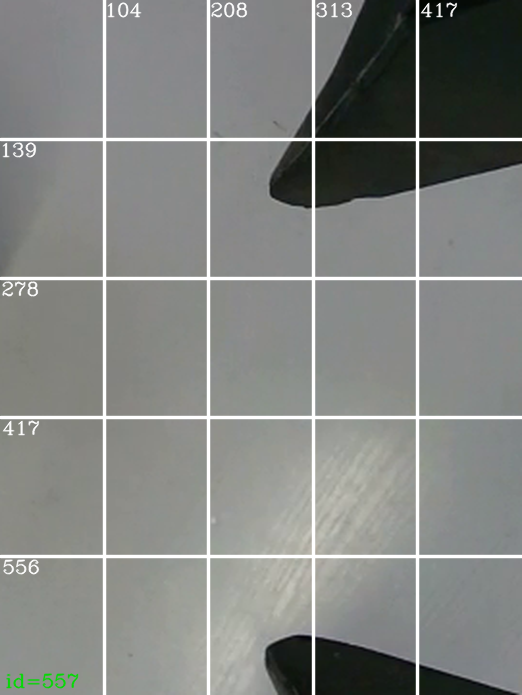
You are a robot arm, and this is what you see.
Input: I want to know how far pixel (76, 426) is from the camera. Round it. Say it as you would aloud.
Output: Forty-nine centimetres.
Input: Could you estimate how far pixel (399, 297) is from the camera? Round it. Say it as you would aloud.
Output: Forty-four centimetres.
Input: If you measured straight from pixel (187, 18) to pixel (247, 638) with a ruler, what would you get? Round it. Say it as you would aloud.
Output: Thirty-eight centimetres.
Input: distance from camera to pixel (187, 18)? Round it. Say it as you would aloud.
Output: Forty-eight centimetres.
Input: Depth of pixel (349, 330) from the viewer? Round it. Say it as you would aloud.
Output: Forty-four centimetres.
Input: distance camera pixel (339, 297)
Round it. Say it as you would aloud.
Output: Forty-five centimetres.
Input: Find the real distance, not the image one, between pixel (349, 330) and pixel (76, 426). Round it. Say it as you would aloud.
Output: Nineteen centimetres.
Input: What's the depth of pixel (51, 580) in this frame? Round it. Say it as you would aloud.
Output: Forty-nine centimetres.
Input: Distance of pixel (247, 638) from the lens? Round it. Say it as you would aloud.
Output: Forty-six centimetres.
